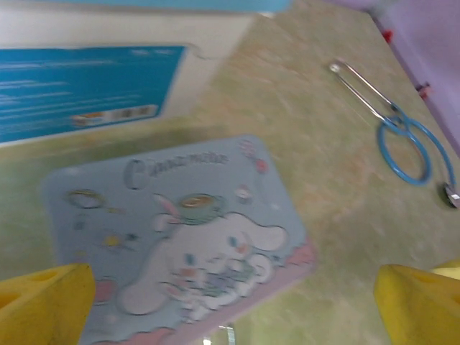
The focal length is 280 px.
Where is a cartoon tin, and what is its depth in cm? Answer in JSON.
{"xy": [180, 244], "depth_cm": 18.9}
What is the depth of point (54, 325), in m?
0.074
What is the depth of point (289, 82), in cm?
44.0
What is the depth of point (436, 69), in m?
0.639
